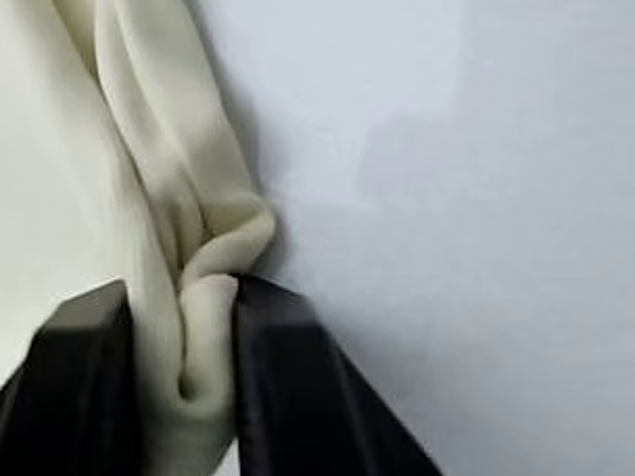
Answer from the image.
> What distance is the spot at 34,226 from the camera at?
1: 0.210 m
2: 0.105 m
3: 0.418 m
2: 0.105 m
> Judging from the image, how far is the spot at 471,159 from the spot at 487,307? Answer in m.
0.020 m
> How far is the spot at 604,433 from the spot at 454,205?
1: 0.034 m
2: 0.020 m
1: 0.034 m
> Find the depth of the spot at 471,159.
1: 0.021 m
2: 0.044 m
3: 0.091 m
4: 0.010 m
3: 0.091 m
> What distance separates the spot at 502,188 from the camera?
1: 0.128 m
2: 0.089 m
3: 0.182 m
2: 0.089 m
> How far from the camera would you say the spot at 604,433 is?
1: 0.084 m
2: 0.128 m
1: 0.084 m
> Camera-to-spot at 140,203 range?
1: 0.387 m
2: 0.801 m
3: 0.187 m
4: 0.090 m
4: 0.090 m
